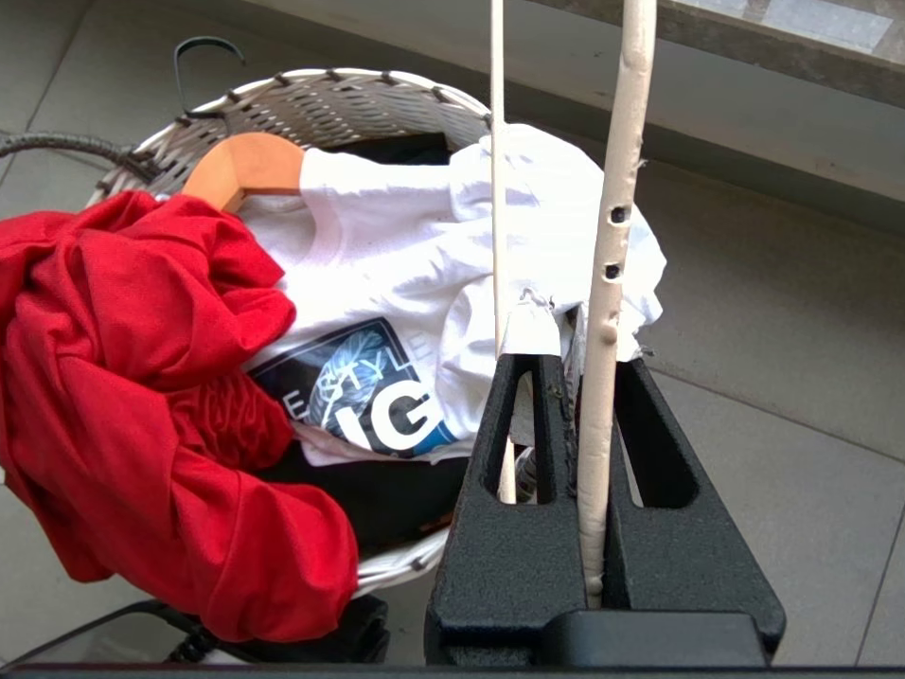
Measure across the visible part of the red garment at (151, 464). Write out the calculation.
Actual size: about 25.1 cm
Endpoints: (85, 211), (191, 613)
Size in the image = sqrt((191 - 85)^2 + (613 - 211)^2) = 416 px
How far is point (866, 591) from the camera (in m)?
0.633
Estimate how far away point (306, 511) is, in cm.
36.2
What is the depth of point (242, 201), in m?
0.417
